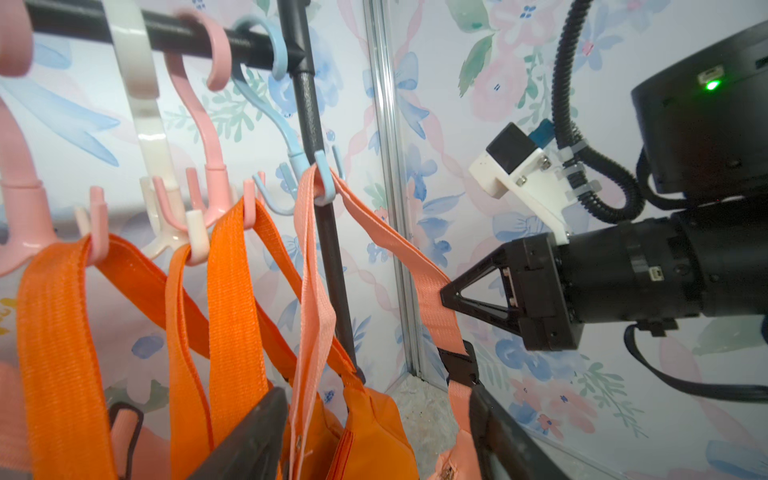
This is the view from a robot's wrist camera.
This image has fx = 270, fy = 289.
Measuring the black plastic buckle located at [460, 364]'s sideways offset from the gripper along the camera's right-to-left axis, is it negative or positive? negative
After giving the photo a quarter turn to the left, is the gripper above or below the black plastic buckle? below
